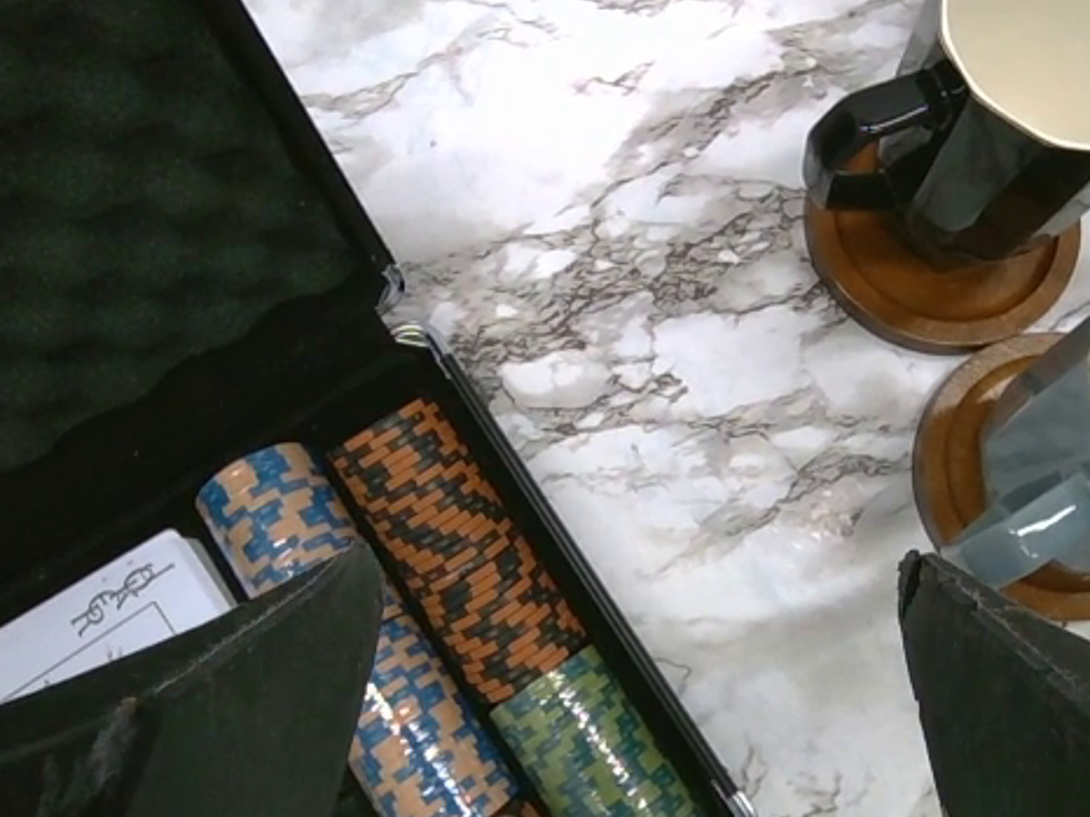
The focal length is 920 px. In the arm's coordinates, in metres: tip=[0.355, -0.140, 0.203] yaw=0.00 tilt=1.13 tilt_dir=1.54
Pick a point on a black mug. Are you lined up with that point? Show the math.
Black mug: at (1079, 52)
Spot straight below the gripper: (626, 637)
Offset right in the image ~ 0.127 m
Offset up in the image ~ 0.160 m
Image right, in the arm's axes = (cos(yaw), sin(yaw)) = (cos(0.00), sin(0.00)) = (1.000, 0.000)
Image up, in the arm's axes = (-sin(yaw), cos(yaw)) = (0.000, 1.000)
Move = offset right * image right + offset up * image up = 0.127 * (1.000, 0.000) + 0.160 * (0.000, 1.000) = (0.127, 0.160) m
Target = tip + move = (0.355, -0.140) + (0.127, 0.160) = (0.482, 0.020) m
Length of the move = sqrt(0.127**2 + 0.160**2) = 0.204 m
Lined up (within 0.02 m)? 0.204 >= 0.02, so no
